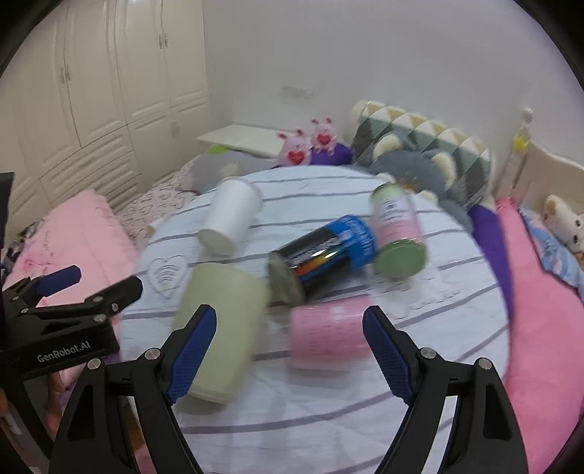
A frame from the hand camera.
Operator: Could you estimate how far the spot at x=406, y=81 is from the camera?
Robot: around 74.7 cm
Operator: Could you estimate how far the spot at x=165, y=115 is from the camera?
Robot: around 134.6 cm
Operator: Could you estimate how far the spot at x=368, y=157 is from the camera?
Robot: around 86.0 cm
